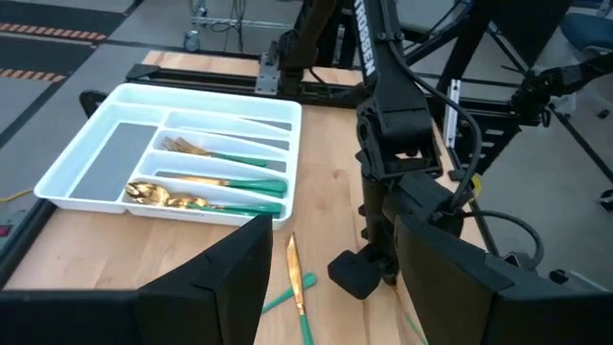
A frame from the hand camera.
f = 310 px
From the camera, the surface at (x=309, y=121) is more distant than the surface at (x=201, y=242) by 22.6cm.
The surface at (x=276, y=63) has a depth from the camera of 80.1cm.
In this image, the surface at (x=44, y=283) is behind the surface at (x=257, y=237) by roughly 33.2cm.
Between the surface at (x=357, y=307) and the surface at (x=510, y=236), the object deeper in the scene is the surface at (x=510, y=236).
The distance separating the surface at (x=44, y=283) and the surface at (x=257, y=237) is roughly 49.5cm.
